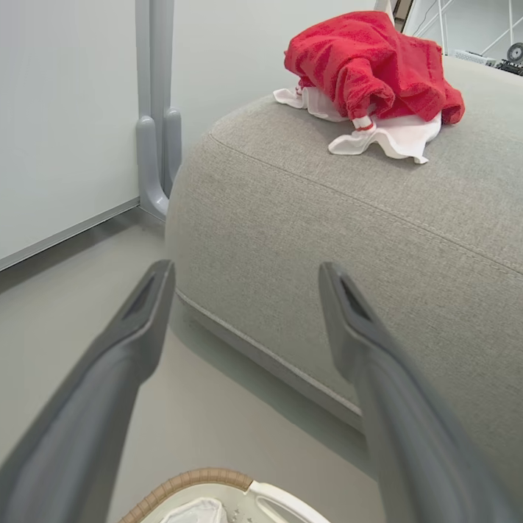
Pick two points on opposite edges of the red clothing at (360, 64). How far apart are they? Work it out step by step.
True size ≈ 16.5 cm
Opposite edges: (284, 61), (442, 68)
Apparent size = sqrt((442 - 284)^2 + (68 - 61)^2) = 158 px
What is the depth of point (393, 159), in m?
0.343
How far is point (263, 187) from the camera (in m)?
0.356
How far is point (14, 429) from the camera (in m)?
0.427
